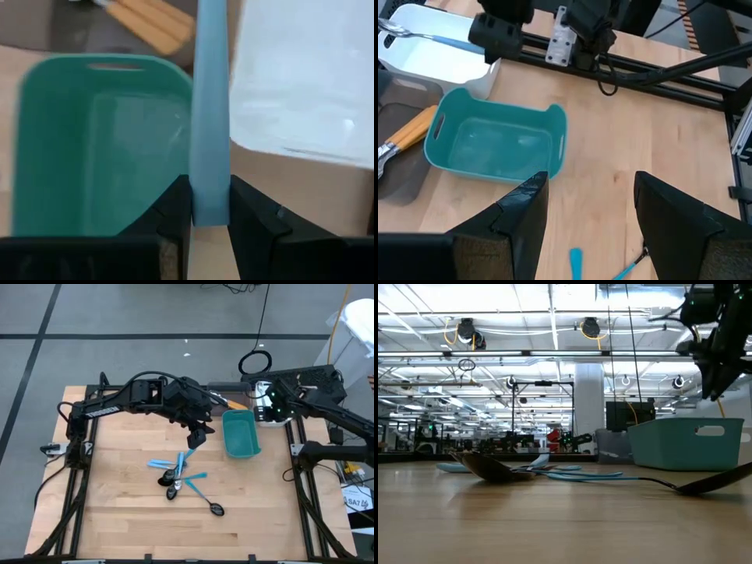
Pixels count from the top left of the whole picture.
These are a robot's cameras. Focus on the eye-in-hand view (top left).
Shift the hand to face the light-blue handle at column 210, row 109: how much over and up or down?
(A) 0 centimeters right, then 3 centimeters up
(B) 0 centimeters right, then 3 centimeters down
A
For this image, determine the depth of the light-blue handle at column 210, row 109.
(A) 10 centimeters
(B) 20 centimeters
A
